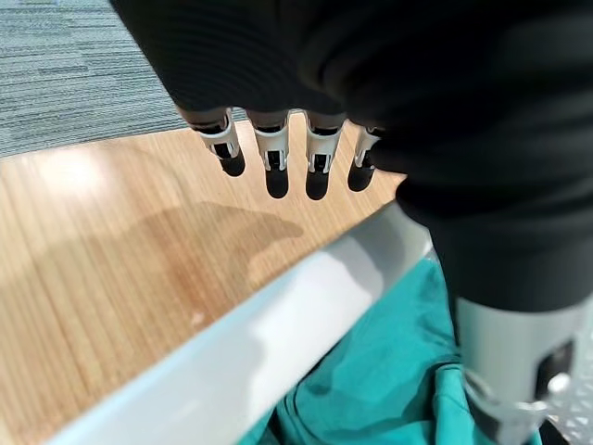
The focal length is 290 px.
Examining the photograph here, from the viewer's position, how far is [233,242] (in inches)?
7.43

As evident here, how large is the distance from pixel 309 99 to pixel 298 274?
0.057 m

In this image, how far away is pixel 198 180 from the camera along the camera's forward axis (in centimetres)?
19.2

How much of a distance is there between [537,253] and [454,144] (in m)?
0.025

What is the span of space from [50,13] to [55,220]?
79.7 cm

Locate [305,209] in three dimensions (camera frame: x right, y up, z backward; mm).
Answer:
(2, 24, -223)

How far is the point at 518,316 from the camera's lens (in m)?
0.059

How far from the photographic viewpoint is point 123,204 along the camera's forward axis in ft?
0.547

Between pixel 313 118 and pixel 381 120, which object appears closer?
pixel 381 120

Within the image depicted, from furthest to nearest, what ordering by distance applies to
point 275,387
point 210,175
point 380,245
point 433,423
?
1. point 210,175
2. point 433,423
3. point 380,245
4. point 275,387

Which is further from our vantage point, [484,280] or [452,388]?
[452,388]

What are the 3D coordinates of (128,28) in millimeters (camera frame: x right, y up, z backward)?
(-39, 47, -64)

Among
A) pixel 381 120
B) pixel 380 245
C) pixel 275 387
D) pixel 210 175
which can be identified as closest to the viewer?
pixel 381 120

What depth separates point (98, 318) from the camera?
0.142 meters

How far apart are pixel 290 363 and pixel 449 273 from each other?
2.24 inches

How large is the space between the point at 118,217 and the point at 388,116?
0.162 metres

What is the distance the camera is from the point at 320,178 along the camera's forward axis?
163 mm

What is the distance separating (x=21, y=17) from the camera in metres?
0.589

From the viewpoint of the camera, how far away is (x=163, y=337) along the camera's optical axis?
0.152 meters

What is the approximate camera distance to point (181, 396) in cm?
7.7

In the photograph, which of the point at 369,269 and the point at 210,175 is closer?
the point at 369,269

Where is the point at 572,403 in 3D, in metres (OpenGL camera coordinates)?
(0.165, -0.101, -0.176)

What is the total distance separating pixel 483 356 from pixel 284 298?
0.187 feet
